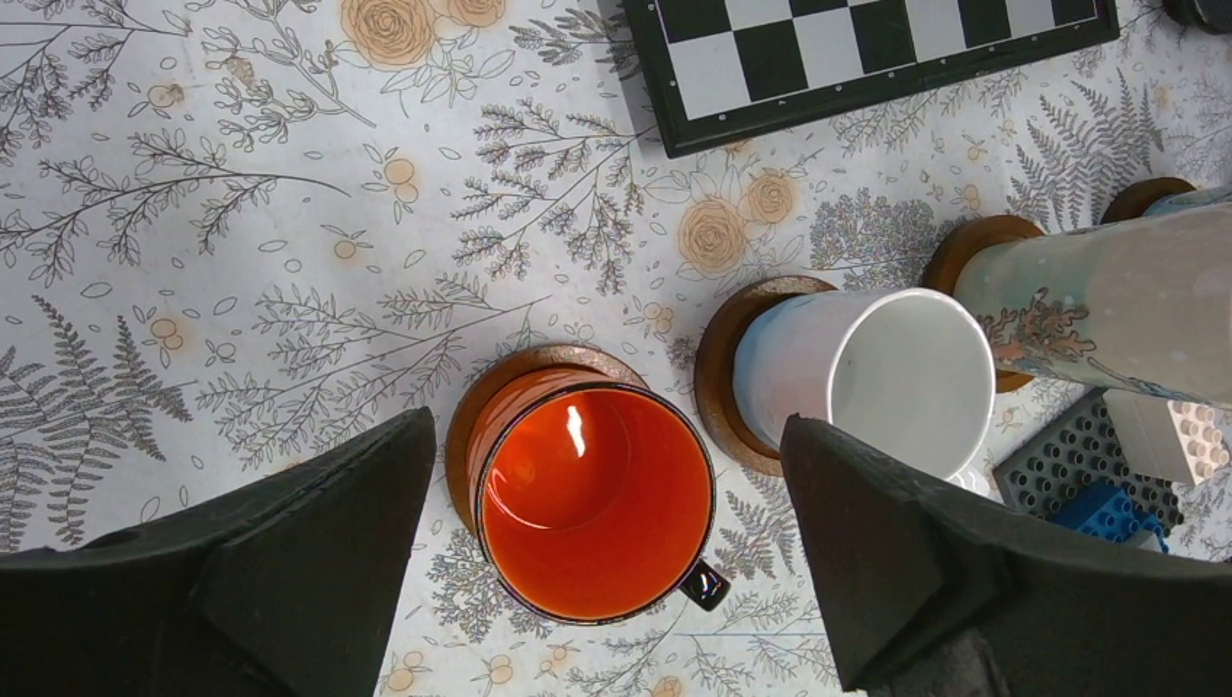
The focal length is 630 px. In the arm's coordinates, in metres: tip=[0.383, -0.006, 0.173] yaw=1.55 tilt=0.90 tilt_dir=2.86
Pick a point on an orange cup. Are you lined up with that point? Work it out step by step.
Orange cup: at (587, 461)
Spot straight below the gripper: (552, 406)
Error right in the picture: about 0.035 m
Error up in the picture: about -0.035 m
Picture right, in the arm's axes = (cos(yaw), sin(yaw)) = (cos(1.55), sin(1.55)) = (0.021, 1.000)
Picture up, in the arm's axes = (-sin(yaw), cos(yaw)) = (-1.000, 0.021)
Move = error right * picture right + error up * picture up = 0.035 * (0.021, 1.000) + (-0.035) * (-1.000, 0.021) = (0.036, 0.034) m
Goal = tip + move = (0.383, -0.006) + (0.036, 0.034) = (0.419, 0.028) m
Distance to move = sqrt(0.036^2 + 0.034^2) = 0.050 m
Lined up (within 0.02 m)? 0.050 >= 0.02, so no
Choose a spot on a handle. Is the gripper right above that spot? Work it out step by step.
Handle: at (703, 587)
Spot straight below the gripper: (552, 406)
Error right in the picture: about 0.065 m
Error up in the picture: about -0.076 m
Picture right, in the arm's axes = (cos(yaw), sin(yaw)) = (cos(1.55), sin(1.55)) = (0.021, 1.000)
Picture up, in the arm's axes = (-sin(yaw), cos(yaw)) = (-1.000, 0.021)
Move = error right * picture right + error up * picture up = 0.065 * (0.021, 1.000) + (-0.076) * (-1.000, 0.021) = (0.077, 0.063) m
Goal = tip + move = (0.383, -0.006) + (0.077, 0.063) = (0.460, 0.057) m
Distance to move = sqrt(0.077^2 + 0.063^2) = 0.099 m
Lined up (within 0.02 m)? 0.099 >= 0.02, so no
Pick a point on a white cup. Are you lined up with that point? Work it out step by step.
White cup: at (866, 359)
Spot straight below the gripper: (552, 406)
Error right in the picture: about 0.185 m
Error up in the picture: about 0.013 m
Picture right, in the arm's axes = (cos(yaw), sin(yaw)) = (cos(1.55), sin(1.55)) = (0.021, 1.000)
Picture up, in the arm's axes = (-sin(yaw), cos(yaw)) = (-1.000, 0.021)
Move = error right * picture right + error up * picture up = 0.185 * (0.021, 1.000) + 0.013 * (-1.000, 0.021) = (-0.009, 0.185) m
Goal = tip + move = (0.383, -0.006) + (-0.009, 0.185) = (0.374, 0.179) m
Distance to move = sqrt((-0.009)^2 + 0.185^2) = 0.185 m
Lined up (within 0.02 m)? 0.185 >= 0.02, so no
